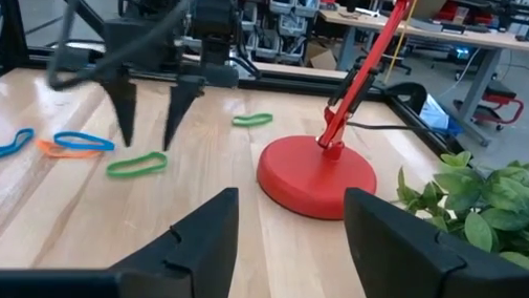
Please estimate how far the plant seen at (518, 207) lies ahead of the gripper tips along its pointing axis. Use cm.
7.8 cm.
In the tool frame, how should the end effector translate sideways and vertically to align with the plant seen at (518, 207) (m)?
Right 0.144 m / down 0.050 m.
